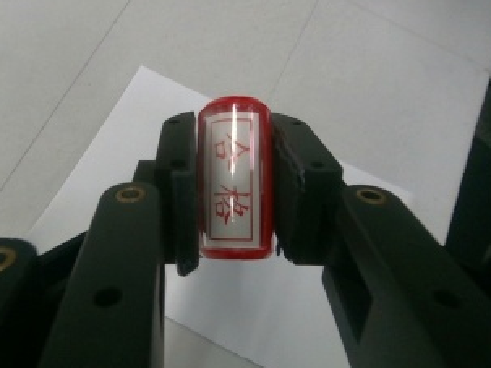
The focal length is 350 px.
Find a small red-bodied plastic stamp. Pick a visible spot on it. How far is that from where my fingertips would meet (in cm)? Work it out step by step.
Where the fingertips would meet: pixel (223, 161), depth ≈ 10.8 cm
Small red-bodied plastic stamp: pixel (234, 130), depth ≈ 10.2 cm
Forward = object depth - fingertip depth = 10.2 - 10.8 = -0.6 cm
Right of the fingertips ≈ 0.3 cm
Down from the fingertips ≈ -0.9 cm
Total distance = sqrt(forward^2 + right^2 + down^2) = sqrt((-0.6)^2 + 0.3^2 + (-0.9)^2) = 1.1 cm
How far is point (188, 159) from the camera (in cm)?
8.8
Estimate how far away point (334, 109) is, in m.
0.186
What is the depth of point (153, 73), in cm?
18.0
